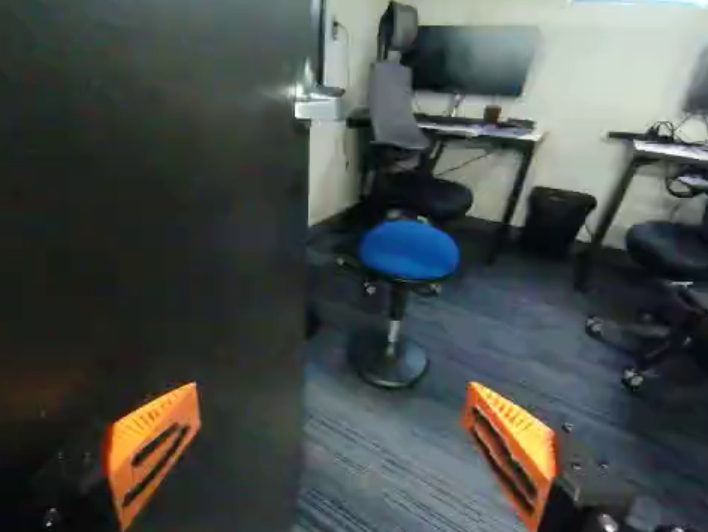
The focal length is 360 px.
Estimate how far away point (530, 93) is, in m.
2.264
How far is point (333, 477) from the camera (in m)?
1.085
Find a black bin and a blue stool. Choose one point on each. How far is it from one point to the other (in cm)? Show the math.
Black bin: at (557, 215), depth ≈ 230.0 cm
Blue stool: at (404, 252), depth ≈ 116.4 cm
Difference in the image plane ≈ 133.3 cm
Depth difference = 230.0 - 116.4 = 113.6 cm
Total distance = sqrt(difference in the image plane^2 + depth difference^2) = sqrt(133.3^2 + 113.6^2) = 175.1 cm
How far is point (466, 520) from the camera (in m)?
0.992
